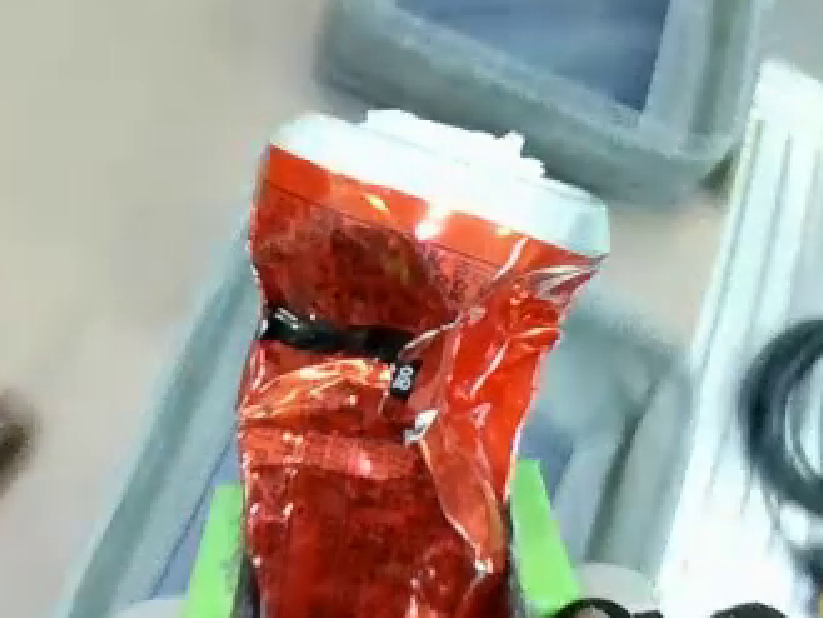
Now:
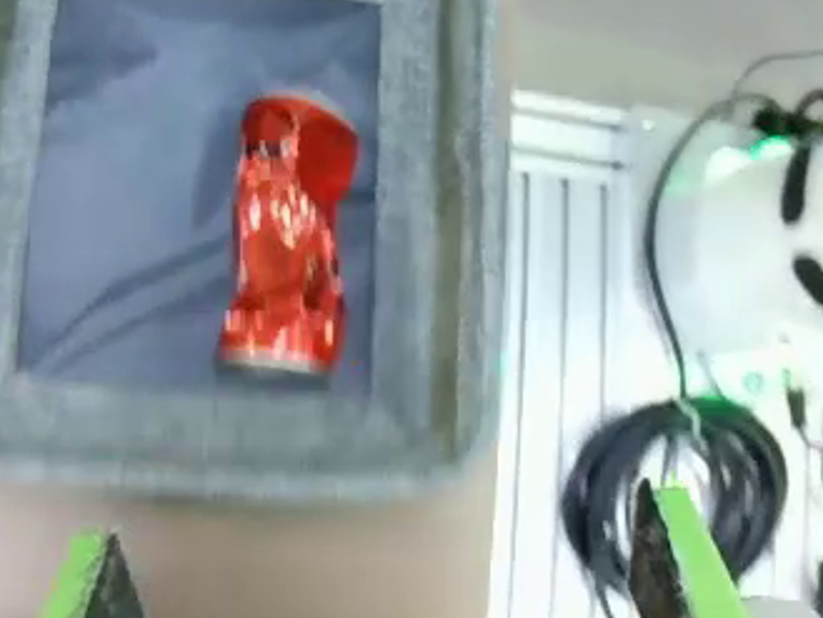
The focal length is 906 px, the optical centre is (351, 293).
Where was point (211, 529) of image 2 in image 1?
hidden
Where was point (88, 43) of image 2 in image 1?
out of view
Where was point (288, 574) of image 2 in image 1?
hidden
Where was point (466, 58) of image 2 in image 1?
out of view
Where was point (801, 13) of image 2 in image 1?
out of view
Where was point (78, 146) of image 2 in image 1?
out of view
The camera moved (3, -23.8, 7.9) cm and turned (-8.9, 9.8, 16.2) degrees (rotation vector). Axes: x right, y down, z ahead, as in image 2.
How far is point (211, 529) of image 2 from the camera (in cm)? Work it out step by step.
Match in image 1: hidden, so can't triangulate
Depth ≈ 39.1 cm
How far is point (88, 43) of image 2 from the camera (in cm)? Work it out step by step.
Match in image 1: out of view, so can't triangulate
Depth ≈ 41.3 cm
